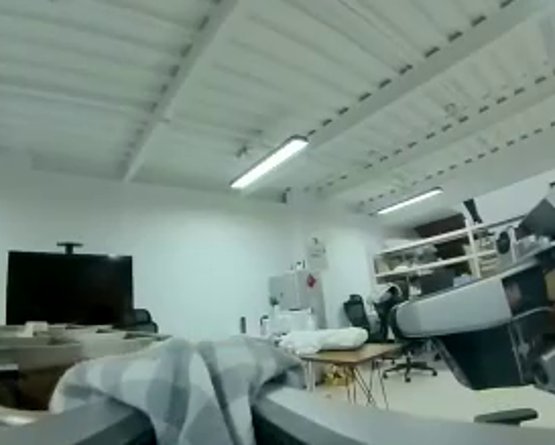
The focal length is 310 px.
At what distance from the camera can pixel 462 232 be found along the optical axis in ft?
17.351

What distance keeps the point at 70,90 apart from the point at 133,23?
921mm

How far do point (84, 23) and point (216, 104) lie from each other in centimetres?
138.1

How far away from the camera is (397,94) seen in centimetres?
271.8

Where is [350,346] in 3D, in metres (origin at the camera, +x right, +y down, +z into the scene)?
(0.583, 0.947, 2.297)

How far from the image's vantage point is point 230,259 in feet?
13.592

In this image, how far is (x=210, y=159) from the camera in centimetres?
372.6

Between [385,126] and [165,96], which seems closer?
[165,96]

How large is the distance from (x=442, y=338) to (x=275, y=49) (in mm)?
2430

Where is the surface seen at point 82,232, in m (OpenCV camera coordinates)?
(-2.182, 0.116, 3.003)

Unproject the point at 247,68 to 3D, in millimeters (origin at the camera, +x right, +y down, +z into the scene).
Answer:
(-214, -1254, 2330)

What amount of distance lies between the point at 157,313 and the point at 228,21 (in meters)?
3.069

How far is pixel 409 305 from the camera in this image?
7.94 inches

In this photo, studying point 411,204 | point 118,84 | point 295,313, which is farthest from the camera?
point 411,204

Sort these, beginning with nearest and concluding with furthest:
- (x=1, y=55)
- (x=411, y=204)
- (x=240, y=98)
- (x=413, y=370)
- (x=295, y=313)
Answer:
1. (x=1, y=55)
2. (x=240, y=98)
3. (x=295, y=313)
4. (x=413, y=370)
5. (x=411, y=204)

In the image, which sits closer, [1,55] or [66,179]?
[1,55]

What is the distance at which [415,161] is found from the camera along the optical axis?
4.673 metres

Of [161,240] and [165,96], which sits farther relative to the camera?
[161,240]

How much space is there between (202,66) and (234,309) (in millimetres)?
3050

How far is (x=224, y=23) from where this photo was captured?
1.683 m

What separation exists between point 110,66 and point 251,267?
10.218 ft

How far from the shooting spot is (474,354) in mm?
201

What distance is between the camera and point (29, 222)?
2.635 meters
